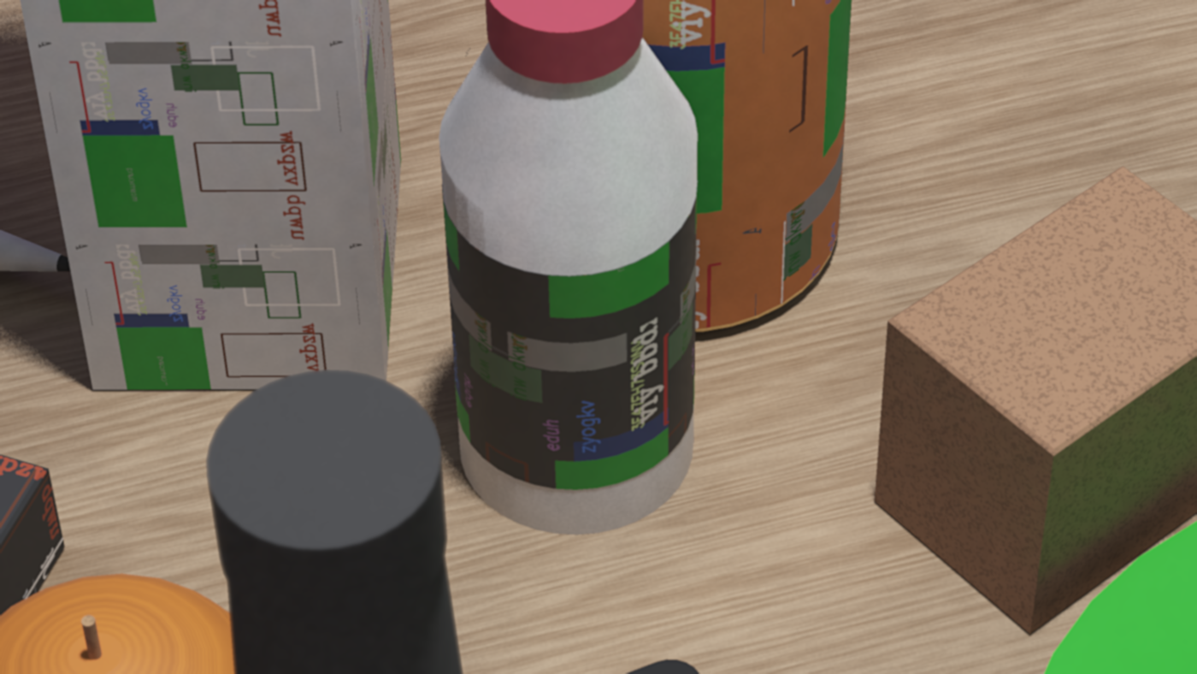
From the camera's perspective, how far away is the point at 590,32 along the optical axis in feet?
2.06

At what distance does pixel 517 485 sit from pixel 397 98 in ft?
0.45

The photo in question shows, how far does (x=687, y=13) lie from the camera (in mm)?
683

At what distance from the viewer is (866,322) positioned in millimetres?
760

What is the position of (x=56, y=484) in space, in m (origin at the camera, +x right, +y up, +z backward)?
(-0.117, -0.032, -0.731)

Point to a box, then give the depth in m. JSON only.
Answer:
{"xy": [1050, 401], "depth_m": 0.666}

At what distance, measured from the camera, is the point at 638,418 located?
27.47 inches

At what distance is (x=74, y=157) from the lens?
695mm

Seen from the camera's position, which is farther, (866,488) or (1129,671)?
(866,488)

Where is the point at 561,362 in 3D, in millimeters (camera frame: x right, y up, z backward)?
(-7, -5, -679)

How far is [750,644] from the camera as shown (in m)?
0.70

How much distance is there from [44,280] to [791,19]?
0.627ft

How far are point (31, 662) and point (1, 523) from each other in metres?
0.07

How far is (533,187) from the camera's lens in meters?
0.65

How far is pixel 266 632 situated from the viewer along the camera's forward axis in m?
0.44

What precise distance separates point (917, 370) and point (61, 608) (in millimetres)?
178

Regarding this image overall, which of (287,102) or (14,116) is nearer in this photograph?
(287,102)

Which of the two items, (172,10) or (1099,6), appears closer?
(172,10)
